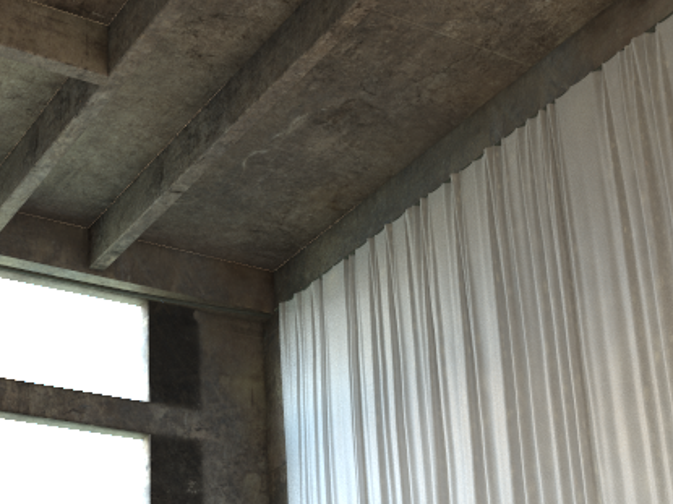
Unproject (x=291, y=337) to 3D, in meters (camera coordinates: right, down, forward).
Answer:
(-0.56, 1.06, 17.55)

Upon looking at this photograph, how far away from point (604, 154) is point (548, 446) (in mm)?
2702

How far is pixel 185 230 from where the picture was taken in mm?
17497

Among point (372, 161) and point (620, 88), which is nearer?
point (620, 88)

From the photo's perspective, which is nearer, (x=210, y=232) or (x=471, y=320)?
(x=471, y=320)

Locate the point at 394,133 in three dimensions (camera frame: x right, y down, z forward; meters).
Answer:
(0.63, -1.25, 15.79)

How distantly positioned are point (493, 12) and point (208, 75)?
2878 millimetres

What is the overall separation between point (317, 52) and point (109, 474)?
103ft

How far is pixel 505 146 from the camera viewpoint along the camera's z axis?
1463cm

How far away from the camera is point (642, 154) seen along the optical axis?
12.8 metres

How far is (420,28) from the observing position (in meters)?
14.1

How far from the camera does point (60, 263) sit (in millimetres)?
16880

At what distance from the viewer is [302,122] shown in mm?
15492

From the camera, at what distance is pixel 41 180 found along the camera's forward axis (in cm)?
1519

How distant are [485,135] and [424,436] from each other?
3.21 meters

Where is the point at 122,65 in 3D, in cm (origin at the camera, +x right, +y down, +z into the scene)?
(-196, -168, 1345)

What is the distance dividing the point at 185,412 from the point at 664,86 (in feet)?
24.1

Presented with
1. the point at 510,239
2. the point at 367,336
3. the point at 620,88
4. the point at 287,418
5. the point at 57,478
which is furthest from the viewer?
the point at 57,478

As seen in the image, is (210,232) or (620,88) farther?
(210,232)

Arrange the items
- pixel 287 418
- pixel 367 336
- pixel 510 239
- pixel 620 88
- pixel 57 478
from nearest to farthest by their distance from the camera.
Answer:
pixel 620 88 → pixel 510 239 → pixel 367 336 → pixel 287 418 → pixel 57 478

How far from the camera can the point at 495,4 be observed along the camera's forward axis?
1387cm

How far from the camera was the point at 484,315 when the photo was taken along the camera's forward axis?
14324 mm

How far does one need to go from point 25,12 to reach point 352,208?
5.16 m
